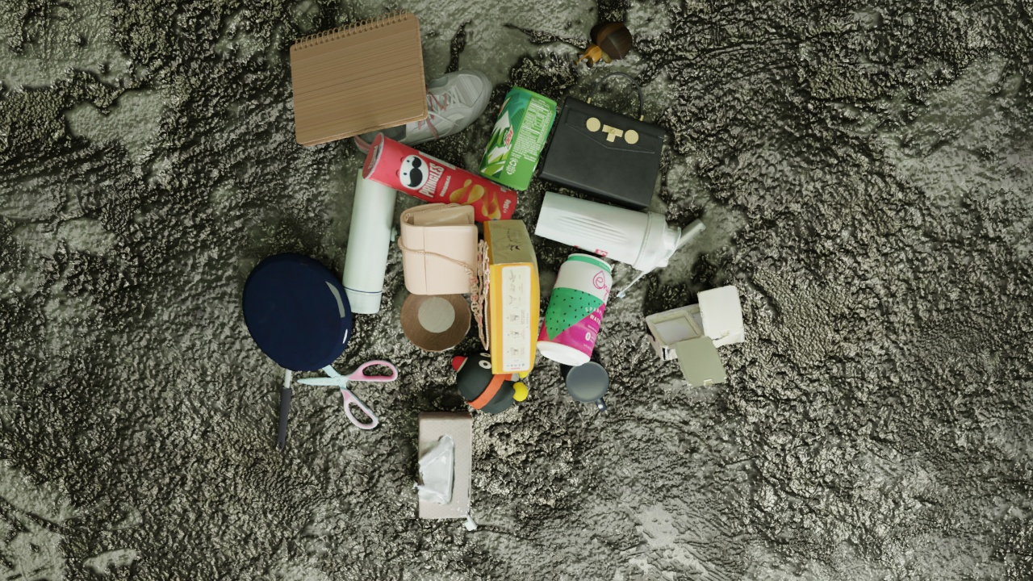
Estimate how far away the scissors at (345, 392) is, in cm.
126.1
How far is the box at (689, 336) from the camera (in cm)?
115.6
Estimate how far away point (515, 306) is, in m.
1.105
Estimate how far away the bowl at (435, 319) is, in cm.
123.1
